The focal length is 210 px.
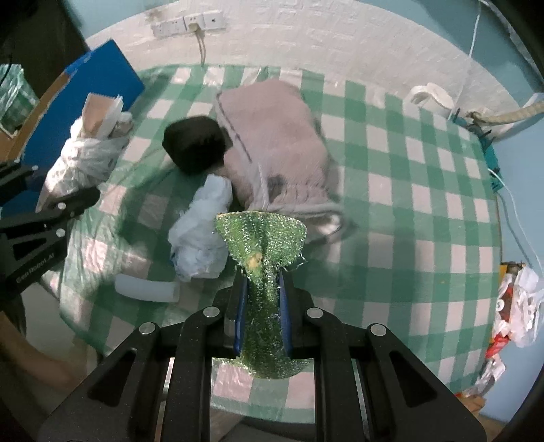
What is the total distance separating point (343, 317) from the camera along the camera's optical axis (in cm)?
16.4

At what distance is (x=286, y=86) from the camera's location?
212mm

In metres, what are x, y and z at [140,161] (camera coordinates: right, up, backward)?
(-0.143, 0.069, -0.210)

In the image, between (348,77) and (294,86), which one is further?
(348,77)

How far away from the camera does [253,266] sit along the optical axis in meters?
0.106

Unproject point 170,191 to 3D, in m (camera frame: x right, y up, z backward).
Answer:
(-0.097, 0.030, -0.204)

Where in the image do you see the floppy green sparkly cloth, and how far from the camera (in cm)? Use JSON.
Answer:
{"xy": [264, 244], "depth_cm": 10.8}

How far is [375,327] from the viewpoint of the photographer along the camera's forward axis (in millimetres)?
64

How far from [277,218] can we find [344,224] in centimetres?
11.1

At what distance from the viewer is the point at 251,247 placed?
4.27 inches

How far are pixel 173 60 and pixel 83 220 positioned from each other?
915 mm

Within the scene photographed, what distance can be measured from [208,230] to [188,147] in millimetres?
79

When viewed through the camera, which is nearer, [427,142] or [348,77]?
[427,142]

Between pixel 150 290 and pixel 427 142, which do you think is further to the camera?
pixel 427 142

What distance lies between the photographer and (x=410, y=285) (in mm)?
169

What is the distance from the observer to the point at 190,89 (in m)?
0.238

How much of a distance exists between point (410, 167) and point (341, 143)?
3.76 inches

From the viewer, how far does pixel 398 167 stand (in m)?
0.207
